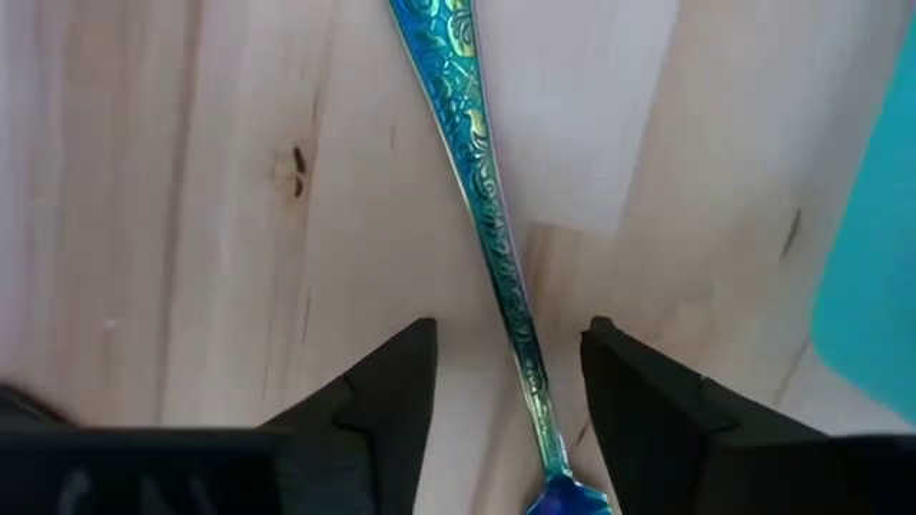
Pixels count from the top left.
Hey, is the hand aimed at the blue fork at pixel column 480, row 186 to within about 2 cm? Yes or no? no
